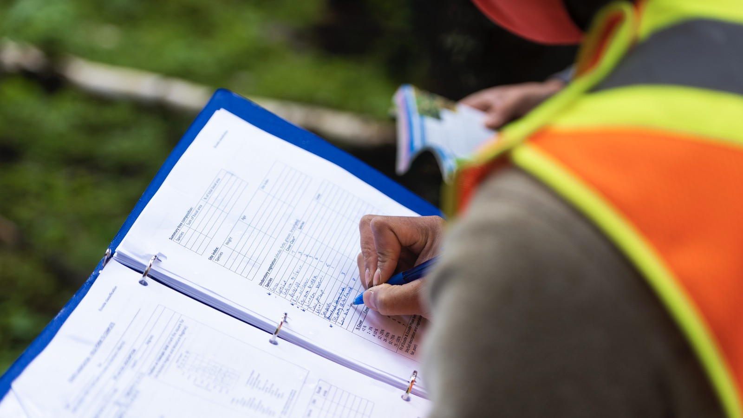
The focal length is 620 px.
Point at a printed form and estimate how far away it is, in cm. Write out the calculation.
Position in the image: (184, 363)
Endpoints: (44, 349), (428, 402)
Apparent size = sqrt((428 - 44)**2 + (402 - 349)**2) = 388 px
Real size ~ 26.7 cm
Depth = focal length * real size / apparent size = 620 * 26.7 / 388 = 42.7 cm
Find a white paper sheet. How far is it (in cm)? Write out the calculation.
Position in the image: (274, 243)
Endpoints: (174, 167), (419, 352)
Apparent size = sqrt((419 - 174)**2 + (352 - 167)**2) = 307 px
Real size ~ 24.4 cm
Depth = focal length * real size / apparent size = 620 * 24.4 / 307 = 49.3 cm
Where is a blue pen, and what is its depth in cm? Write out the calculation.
Position in the image: (404, 277)
Endpoints: (351, 303), (438, 258)
Apparent size = sqrt((438 - 351)**2 + (303 - 258)**2) = 98 px
Real size ~ 7.4 cm
Depth = focal length * real size / apparent size = 620 * 7.4 / 98 = 46.8 cm
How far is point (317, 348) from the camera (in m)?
0.46
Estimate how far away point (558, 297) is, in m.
0.27
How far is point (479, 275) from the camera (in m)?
0.27
